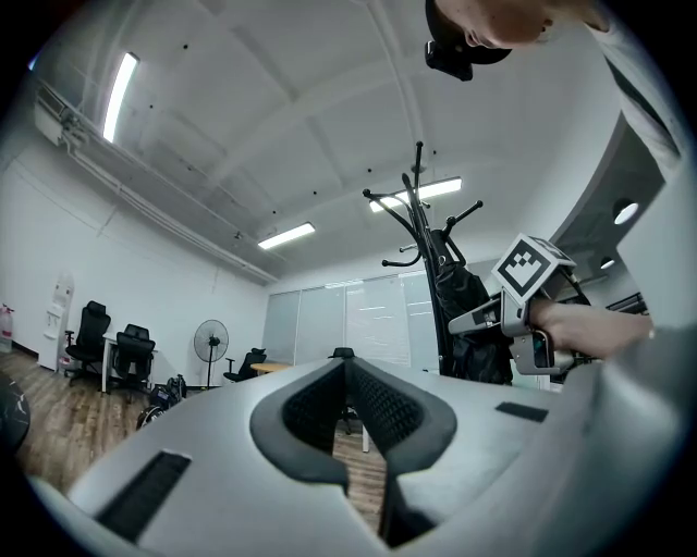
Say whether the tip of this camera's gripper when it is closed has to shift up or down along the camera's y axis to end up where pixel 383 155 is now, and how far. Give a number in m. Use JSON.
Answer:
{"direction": "up", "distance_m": 2.113}

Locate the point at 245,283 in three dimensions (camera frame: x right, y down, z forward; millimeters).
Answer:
(-2695, 137, 3896)

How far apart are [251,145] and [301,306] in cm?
336.6

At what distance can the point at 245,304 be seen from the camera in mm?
3752

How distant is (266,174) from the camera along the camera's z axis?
2585 millimetres

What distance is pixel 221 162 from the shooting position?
217.8cm

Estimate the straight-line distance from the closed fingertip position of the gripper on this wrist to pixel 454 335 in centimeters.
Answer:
21.8

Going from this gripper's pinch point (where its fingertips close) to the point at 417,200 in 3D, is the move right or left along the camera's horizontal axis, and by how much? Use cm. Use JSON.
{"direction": "right", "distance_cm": 22.9}

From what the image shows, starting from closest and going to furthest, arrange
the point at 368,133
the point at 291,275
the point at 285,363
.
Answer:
1. the point at 368,133
2. the point at 285,363
3. the point at 291,275

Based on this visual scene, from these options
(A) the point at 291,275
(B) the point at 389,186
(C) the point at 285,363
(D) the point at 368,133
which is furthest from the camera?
(A) the point at 291,275

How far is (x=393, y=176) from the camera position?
8.491 ft

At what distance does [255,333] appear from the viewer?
376.0cm

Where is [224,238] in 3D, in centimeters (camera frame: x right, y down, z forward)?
(-320.8, -102.5, 362.3)

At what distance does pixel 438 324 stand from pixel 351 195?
3.11 meters

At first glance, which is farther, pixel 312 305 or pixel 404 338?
pixel 312 305

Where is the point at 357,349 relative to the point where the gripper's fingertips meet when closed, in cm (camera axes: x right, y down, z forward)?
(15.8, 126.0, 275.3)

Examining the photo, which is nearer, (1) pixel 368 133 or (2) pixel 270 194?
(1) pixel 368 133

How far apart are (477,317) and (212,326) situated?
4.14 m

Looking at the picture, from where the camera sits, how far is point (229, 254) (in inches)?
117.52

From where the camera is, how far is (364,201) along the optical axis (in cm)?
311.7

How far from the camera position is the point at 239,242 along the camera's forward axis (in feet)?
12.51

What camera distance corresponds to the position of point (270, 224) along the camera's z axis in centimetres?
369.5

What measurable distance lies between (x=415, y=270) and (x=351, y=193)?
6.233ft

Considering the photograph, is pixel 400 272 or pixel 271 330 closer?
pixel 400 272

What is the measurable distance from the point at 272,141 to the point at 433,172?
275.2cm

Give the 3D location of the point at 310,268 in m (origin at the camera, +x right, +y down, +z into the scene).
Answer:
(-0.940, -0.250, 4.028)

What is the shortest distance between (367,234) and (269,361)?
12.601 ft
